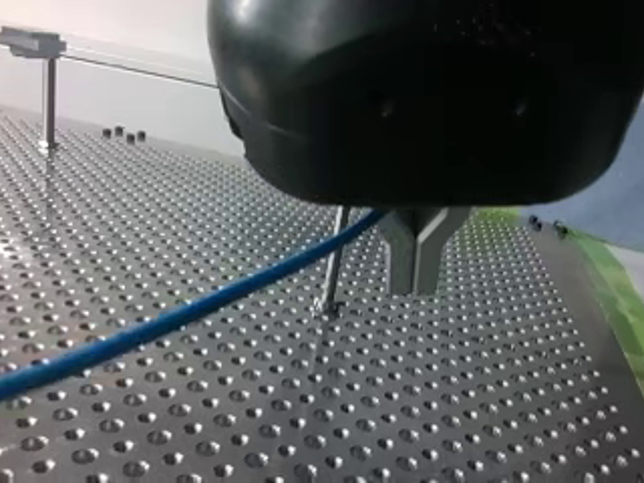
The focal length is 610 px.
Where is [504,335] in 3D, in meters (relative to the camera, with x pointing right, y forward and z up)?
(0.121, 0.400, -0.062)

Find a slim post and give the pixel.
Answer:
(333, 266)

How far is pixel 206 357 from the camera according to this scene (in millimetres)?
312

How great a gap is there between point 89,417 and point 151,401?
0.026m

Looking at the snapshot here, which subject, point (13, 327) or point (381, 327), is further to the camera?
point (381, 327)

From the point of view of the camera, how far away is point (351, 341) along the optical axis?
35.7 cm

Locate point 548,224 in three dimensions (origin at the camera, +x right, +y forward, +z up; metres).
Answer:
(0.274, 0.726, 0.021)

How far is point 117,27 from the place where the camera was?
58.58 inches

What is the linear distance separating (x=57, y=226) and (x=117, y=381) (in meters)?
0.208

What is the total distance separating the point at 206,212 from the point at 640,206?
69.3 centimetres

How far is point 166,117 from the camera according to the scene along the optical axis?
125.3 centimetres

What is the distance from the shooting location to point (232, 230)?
50.7 cm

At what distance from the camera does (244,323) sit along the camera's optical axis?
1.163 ft

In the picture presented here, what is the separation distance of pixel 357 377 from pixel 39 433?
14.7 centimetres

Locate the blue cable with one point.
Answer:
[131,337]

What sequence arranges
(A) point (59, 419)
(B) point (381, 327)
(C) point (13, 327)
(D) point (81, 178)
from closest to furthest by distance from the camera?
(A) point (59, 419)
(C) point (13, 327)
(B) point (381, 327)
(D) point (81, 178)

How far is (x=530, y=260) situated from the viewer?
1.859ft

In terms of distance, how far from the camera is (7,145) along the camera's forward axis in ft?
2.099

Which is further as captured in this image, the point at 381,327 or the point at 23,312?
the point at 381,327
